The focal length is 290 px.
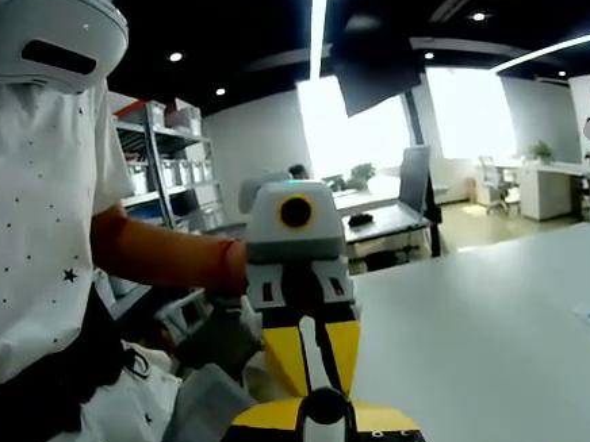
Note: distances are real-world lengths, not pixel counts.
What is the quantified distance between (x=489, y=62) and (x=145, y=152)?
5351 millimetres

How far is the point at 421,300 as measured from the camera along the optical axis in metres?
0.590

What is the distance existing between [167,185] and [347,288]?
86.77 inches

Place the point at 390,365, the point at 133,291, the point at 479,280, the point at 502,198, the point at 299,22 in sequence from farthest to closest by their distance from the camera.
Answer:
the point at 502,198 → the point at 299,22 → the point at 133,291 → the point at 479,280 → the point at 390,365

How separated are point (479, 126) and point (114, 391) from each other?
5.345 metres

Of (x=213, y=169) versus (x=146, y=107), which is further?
(x=213, y=169)

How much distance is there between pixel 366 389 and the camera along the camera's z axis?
1.223 feet

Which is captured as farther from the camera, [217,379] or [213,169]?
[213,169]

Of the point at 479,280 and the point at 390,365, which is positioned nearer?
the point at 390,365

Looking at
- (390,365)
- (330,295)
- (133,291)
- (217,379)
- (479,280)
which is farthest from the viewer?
(133,291)

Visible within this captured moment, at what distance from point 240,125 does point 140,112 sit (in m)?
2.649

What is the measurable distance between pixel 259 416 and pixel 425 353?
0.441 metres

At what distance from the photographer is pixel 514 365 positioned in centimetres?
30.7

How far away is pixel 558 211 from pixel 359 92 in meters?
3.616

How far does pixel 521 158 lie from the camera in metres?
3.506

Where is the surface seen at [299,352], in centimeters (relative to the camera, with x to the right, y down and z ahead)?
(0.2, 8.8, 17.9)

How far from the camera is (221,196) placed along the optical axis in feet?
11.219

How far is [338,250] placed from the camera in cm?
23.3

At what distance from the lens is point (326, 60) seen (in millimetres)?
3917

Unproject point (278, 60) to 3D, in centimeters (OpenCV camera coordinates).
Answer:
(-26.7, -222.7, 350.3)

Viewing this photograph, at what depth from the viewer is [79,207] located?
19.5 cm

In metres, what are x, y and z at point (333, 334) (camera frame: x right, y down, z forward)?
(0.026, 0.078, 0.185)

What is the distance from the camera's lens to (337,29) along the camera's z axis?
3.125m
